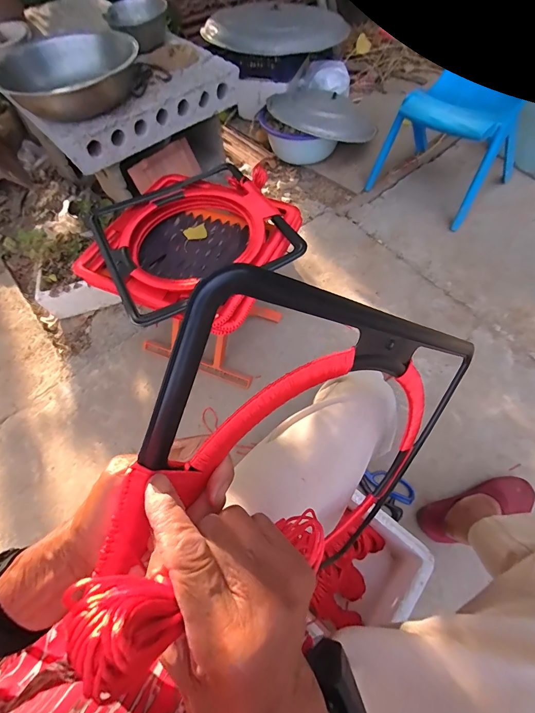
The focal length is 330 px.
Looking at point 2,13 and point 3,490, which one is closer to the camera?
point 3,490

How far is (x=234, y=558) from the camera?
0.17 meters

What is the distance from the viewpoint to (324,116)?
1204 millimetres

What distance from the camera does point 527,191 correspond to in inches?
46.37

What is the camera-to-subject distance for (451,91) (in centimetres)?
102.7

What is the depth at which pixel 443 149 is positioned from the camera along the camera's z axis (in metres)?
1.33

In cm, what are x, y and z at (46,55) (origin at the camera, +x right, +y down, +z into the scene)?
(-51.6, -70.2, 75.0)

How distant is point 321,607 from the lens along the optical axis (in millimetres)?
587

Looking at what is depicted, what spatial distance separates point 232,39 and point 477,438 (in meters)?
1.64

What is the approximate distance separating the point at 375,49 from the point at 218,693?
2.41 meters

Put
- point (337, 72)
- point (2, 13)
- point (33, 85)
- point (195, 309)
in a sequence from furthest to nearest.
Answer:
point (337, 72)
point (2, 13)
point (33, 85)
point (195, 309)

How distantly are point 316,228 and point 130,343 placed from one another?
708 millimetres

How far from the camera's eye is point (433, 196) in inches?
46.43

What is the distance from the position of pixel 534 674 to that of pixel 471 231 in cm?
116.9

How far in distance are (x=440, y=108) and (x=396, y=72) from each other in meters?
0.98

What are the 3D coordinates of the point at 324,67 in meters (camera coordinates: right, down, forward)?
(0.244, -1.234, 1.390)

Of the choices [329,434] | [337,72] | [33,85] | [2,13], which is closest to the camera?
[329,434]

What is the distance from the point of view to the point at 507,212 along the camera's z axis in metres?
1.15

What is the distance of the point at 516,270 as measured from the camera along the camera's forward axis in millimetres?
1029

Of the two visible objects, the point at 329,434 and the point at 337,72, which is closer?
the point at 329,434

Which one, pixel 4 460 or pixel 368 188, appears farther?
pixel 368 188

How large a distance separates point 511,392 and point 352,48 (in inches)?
73.52

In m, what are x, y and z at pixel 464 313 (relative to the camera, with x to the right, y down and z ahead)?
(0.562, -0.124, 0.949)
